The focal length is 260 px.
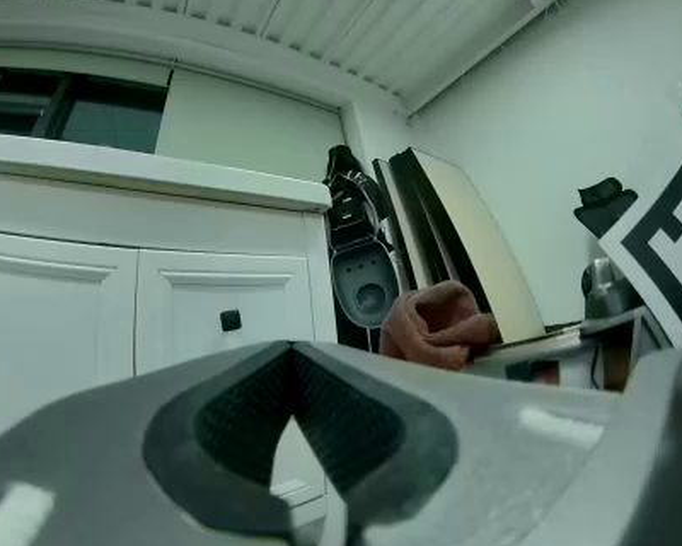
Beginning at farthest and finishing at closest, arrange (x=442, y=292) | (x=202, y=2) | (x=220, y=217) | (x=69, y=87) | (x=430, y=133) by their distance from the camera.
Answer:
(x=430, y=133) > (x=202, y=2) > (x=69, y=87) > (x=220, y=217) > (x=442, y=292)

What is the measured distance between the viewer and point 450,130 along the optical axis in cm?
247.2

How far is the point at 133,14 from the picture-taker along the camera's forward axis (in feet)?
3.112

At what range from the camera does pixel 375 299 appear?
4.543ft

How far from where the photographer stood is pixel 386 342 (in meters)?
0.159

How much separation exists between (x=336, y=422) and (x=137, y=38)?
2.615 meters

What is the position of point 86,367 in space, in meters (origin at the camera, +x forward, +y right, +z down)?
(0.246, -0.329, 0.154)

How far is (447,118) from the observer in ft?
8.124

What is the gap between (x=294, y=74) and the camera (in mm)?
1872

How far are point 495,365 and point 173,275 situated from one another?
388mm

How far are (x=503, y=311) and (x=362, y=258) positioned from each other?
44.21 inches

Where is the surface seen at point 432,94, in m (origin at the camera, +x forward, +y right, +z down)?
(2.436, 1.122, -1.915)

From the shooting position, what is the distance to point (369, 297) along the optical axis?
1388 mm

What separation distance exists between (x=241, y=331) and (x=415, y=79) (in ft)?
10.414

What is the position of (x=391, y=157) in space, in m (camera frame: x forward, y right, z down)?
(2.137, 0.477, -0.993)

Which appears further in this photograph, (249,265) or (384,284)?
(384,284)

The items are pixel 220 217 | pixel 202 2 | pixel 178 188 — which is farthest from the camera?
pixel 202 2

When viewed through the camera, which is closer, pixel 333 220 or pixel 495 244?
pixel 333 220

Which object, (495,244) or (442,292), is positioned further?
(495,244)

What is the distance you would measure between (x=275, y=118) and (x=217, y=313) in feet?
7.101

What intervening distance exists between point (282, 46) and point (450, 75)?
5.988ft

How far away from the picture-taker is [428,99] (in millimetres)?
2489

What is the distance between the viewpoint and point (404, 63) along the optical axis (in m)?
2.168
